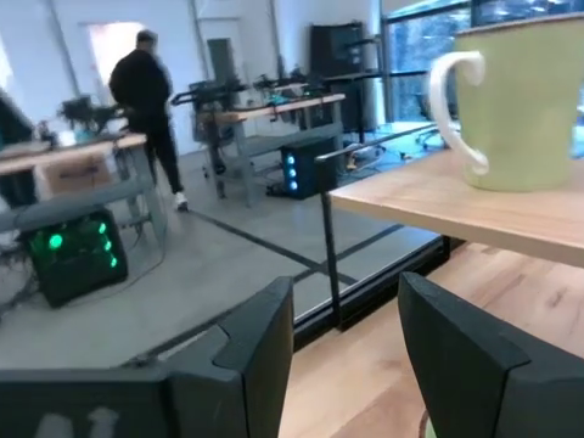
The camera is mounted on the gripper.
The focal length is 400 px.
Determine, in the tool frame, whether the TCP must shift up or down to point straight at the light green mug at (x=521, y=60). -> up
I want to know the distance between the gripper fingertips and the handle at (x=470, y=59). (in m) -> 0.237
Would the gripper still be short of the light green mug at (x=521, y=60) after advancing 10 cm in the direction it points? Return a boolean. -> true
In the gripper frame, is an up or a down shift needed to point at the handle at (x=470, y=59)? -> up
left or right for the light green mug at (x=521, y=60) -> right
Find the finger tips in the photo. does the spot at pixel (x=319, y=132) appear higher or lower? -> higher
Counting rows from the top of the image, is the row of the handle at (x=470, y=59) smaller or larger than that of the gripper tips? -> smaller
